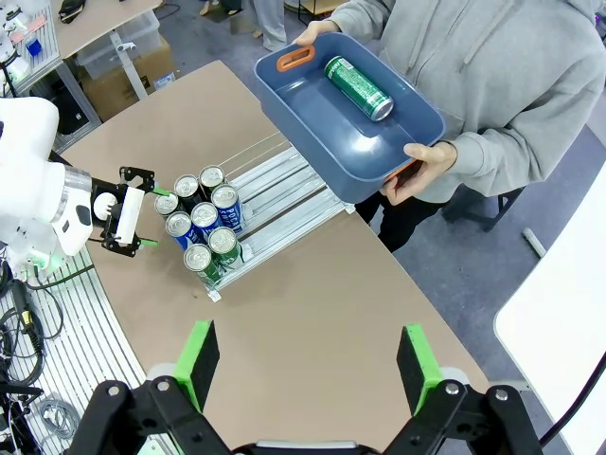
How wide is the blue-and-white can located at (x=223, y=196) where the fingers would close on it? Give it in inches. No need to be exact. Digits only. 2
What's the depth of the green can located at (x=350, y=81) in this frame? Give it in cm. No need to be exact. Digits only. 56
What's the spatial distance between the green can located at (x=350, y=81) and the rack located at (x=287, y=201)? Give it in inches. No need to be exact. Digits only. 13
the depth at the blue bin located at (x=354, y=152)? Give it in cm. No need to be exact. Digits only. 59
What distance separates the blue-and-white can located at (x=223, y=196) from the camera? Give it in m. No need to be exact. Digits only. 0.64
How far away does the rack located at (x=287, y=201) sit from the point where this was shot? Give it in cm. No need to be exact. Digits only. 78
